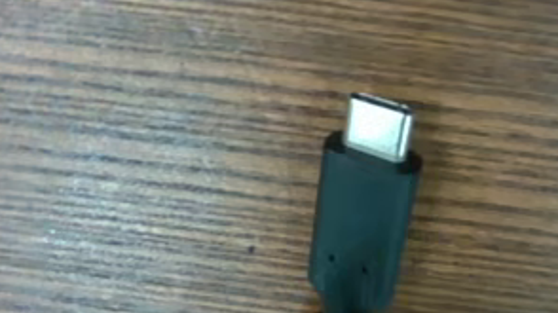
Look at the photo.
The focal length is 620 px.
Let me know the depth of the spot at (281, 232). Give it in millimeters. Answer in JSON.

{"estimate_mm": 89}

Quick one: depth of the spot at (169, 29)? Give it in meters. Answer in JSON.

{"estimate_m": 0.078}

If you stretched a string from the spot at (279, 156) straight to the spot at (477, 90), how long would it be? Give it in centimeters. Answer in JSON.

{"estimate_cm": 2.7}

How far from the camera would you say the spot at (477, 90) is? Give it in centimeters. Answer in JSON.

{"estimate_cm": 7.5}

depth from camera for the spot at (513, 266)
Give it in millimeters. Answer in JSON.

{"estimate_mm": 86}

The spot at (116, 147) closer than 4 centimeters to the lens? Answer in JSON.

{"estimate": false}

